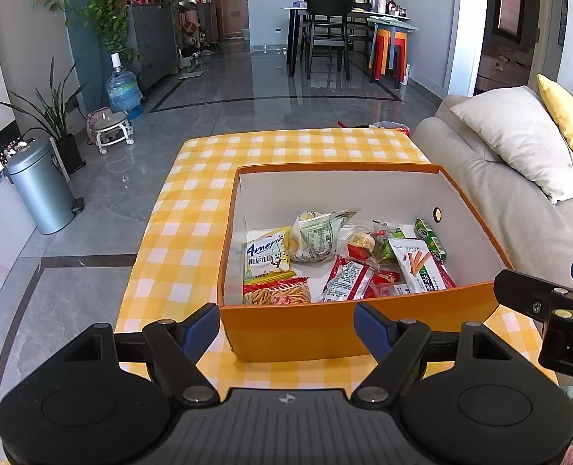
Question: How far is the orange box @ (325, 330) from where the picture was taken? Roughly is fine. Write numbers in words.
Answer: two hundred fifty-one millimetres

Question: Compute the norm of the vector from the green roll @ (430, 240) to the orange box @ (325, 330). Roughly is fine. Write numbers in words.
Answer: two hundred forty-four millimetres

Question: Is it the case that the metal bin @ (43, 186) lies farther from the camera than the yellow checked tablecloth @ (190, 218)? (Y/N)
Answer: Y

